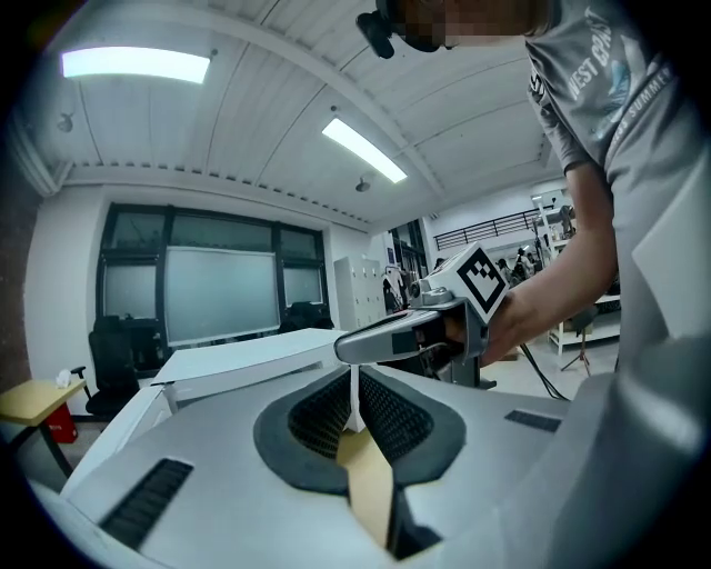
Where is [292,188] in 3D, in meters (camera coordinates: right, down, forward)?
(-1.022, -1.526, 2.367)

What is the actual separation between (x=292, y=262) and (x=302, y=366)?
112.06 inches

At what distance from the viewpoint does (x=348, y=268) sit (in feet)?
9.399

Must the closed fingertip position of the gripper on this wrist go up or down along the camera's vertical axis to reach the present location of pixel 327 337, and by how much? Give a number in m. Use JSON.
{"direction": "down", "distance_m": 0.090}

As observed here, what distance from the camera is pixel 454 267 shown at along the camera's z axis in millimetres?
146

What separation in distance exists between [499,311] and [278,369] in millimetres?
348

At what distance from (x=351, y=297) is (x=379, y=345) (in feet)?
8.807

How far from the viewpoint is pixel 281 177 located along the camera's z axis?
206.5 cm

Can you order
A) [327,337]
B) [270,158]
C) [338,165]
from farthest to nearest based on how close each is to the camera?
[338,165] → [270,158] → [327,337]

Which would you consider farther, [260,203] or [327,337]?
[260,203]

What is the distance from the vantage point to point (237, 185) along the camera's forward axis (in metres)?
1.900

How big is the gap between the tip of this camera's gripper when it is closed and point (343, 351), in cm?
4.9

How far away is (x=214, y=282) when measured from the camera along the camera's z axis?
1991 millimetres

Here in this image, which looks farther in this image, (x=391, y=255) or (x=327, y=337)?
(x=391, y=255)

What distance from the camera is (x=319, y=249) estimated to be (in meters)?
3.398

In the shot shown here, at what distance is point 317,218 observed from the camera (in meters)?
2.997

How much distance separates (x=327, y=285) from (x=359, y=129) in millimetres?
2574

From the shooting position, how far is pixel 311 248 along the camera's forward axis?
3.365m

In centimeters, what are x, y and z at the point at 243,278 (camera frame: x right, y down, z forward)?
(-175.4, -9.1, 232.1)

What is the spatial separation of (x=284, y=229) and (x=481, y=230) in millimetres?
6446

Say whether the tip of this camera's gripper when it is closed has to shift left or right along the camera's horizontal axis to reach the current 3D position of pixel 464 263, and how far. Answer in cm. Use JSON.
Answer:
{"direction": "right", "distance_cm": 9.7}

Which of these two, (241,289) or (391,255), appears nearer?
(241,289)

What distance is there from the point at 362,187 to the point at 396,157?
0.667m

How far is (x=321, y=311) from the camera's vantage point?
3219 millimetres

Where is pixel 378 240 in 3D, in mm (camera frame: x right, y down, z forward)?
(570, -1181, 4437)

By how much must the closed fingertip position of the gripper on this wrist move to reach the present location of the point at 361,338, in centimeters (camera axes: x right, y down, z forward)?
(-0.4, -0.3, 4.1)

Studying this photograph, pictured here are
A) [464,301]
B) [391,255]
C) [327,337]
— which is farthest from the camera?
[391,255]
